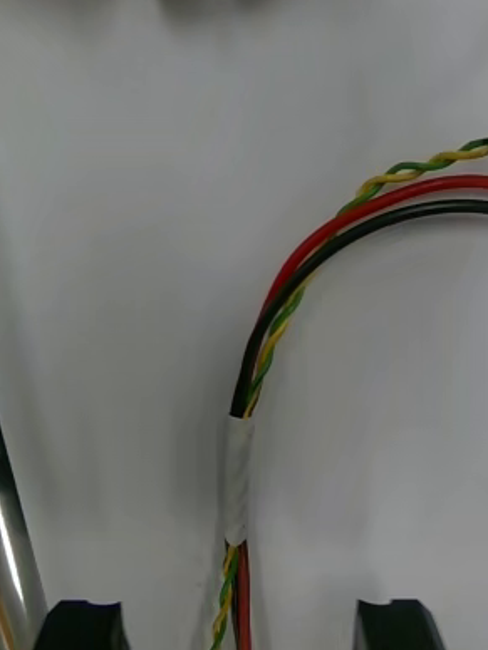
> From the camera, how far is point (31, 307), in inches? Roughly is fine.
The camera is 4 in from point (31, 307).
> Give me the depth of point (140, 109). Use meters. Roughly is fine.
That's 0.10 m.
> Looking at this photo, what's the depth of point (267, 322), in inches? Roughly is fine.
I'd say 4 in.
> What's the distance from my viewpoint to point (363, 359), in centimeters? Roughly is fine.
The camera is 11 cm from point (363, 359).
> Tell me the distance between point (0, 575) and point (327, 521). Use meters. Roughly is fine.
The distance is about 0.06 m.
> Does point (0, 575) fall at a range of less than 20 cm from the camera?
yes
